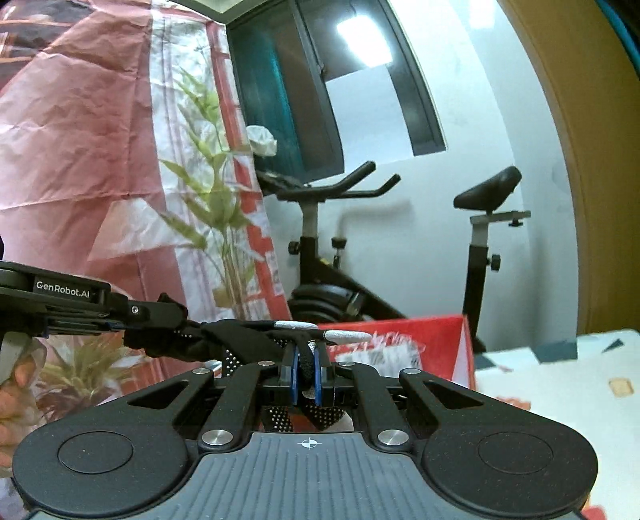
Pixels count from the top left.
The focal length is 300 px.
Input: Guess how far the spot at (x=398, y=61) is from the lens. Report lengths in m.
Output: 1.078 metres
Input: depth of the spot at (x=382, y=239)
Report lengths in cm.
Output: 119.1 centimetres
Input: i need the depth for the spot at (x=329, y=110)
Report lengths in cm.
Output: 129.7 centimetres
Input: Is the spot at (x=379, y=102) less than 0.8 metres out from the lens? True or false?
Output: false
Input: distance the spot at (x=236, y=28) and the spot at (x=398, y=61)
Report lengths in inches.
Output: 47.2 inches
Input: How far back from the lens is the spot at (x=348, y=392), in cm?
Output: 9.4 centimetres
